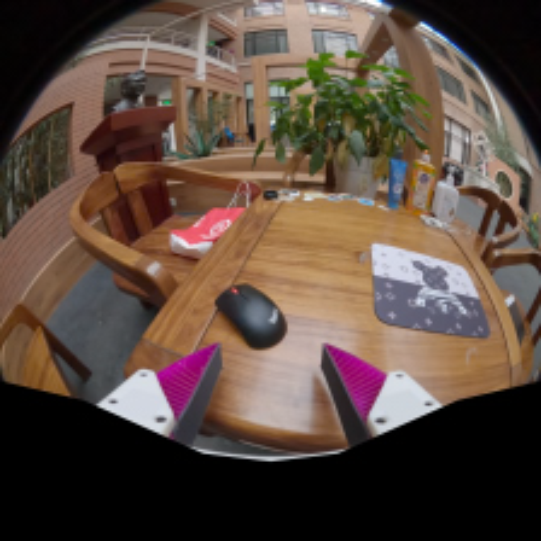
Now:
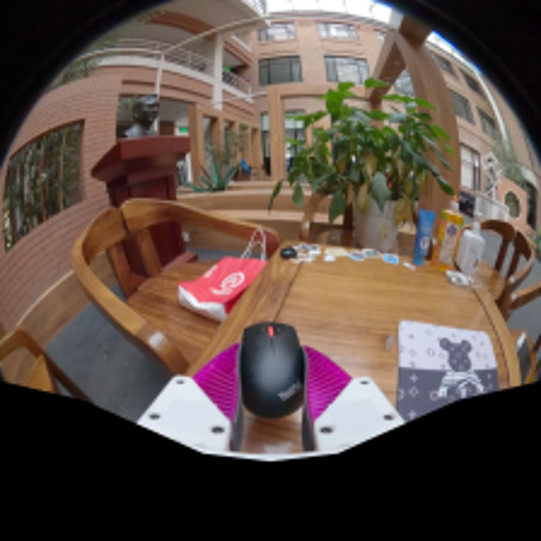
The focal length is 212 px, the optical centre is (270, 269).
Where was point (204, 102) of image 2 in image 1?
[187, 75]
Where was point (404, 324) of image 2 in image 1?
[377, 246]
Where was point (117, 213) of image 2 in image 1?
[110, 176]
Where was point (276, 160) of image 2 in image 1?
[260, 126]
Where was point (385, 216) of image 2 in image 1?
[363, 170]
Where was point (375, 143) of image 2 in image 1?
[355, 106]
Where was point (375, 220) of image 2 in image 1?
[354, 175]
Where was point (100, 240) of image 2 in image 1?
[95, 201]
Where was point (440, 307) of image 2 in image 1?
[413, 239]
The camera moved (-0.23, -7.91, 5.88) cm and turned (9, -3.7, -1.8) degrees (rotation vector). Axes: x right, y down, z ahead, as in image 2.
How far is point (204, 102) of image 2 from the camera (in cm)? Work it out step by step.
Same point in image 1: (187, 75)
Lens distortion: too large to triangulate
Depth by eye ~ 420.2 cm
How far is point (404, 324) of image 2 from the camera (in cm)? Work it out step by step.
Same point in image 1: (377, 246)
Lens distortion: too large to triangulate
Depth by eye ~ 31.6 cm
